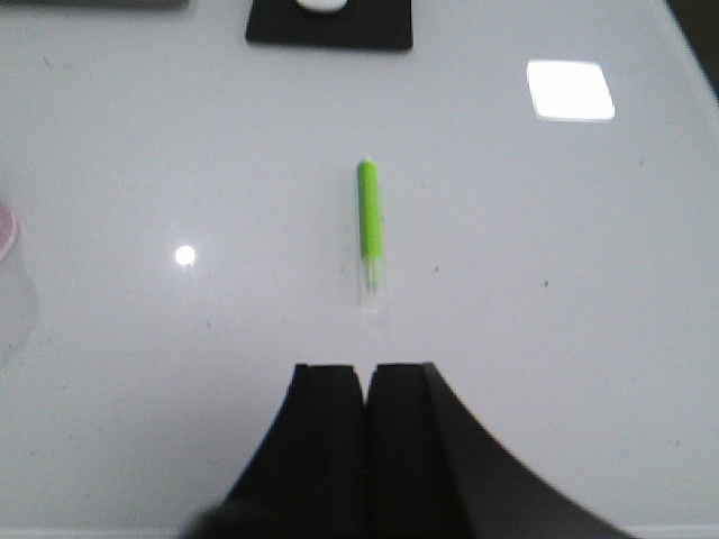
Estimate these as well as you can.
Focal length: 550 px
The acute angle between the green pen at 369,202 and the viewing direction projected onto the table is 6 deg.
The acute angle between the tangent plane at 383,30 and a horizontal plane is 1 deg.
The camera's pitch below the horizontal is 60 deg.
